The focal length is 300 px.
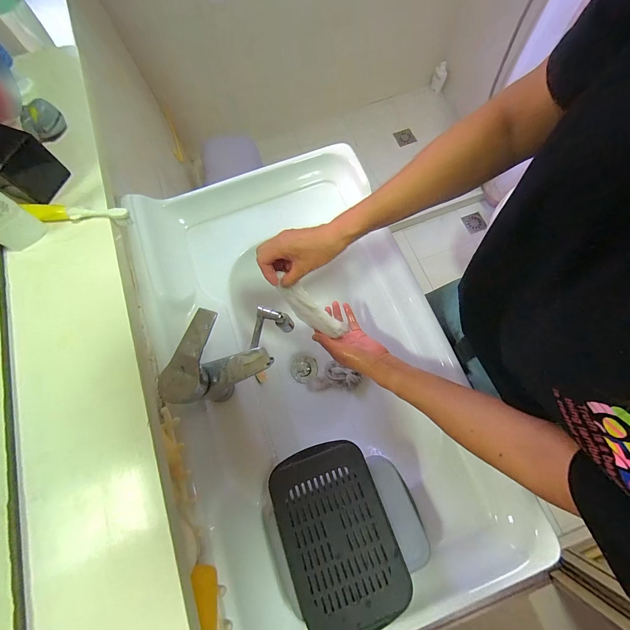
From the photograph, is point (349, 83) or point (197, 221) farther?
point (349, 83)

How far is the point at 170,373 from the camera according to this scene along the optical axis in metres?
0.381

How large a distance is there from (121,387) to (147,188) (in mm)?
1611

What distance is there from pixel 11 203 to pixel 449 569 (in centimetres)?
68.2

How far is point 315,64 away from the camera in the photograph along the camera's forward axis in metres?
1.292

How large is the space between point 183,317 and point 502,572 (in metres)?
0.639

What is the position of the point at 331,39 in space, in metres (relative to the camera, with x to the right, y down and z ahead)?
(0.065, -1.110, 1.201)

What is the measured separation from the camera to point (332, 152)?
0.641 metres

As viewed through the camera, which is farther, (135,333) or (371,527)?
(135,333)

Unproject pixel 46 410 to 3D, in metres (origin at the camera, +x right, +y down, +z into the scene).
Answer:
(-0.205, 0.073, 0.228)

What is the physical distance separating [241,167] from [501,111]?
1645mm

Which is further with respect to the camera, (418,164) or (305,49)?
(305,49)

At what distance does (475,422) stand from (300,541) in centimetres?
28.4

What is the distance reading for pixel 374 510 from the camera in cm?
41.4

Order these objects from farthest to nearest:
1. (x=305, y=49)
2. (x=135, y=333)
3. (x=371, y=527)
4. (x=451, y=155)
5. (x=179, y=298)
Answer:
(x=305, y=49) → (x=179, y=298) → (x=135, y=333) → (x=371, y=527) → (x=451, y=155)

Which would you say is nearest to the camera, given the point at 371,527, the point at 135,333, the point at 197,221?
the point at 371,527

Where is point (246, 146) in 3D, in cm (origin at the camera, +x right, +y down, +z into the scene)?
(-37.0, -91.1, 160.8)

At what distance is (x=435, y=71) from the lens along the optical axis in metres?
1.652

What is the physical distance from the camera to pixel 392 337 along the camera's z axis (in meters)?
0.598

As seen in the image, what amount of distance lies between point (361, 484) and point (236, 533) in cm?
20.2

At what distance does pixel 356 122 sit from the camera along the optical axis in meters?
1.733

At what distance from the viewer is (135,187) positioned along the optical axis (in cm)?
147.5

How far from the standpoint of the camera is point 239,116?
4.695 feet
